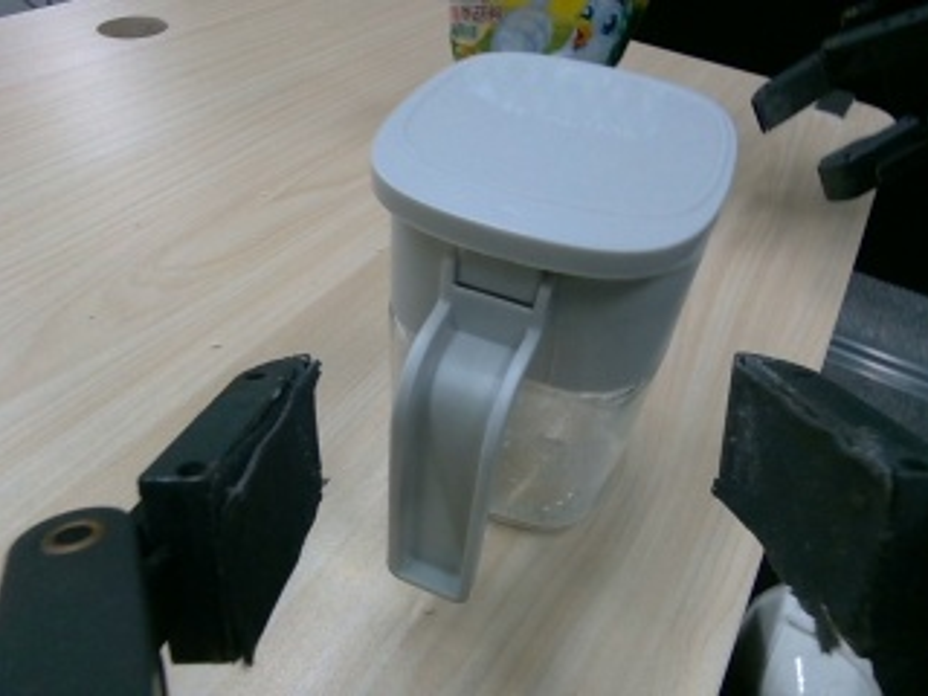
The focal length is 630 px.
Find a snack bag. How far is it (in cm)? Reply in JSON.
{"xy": [581, 30], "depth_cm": 30.3}
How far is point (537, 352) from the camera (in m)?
0.138
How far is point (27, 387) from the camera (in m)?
0.222
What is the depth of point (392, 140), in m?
0.131
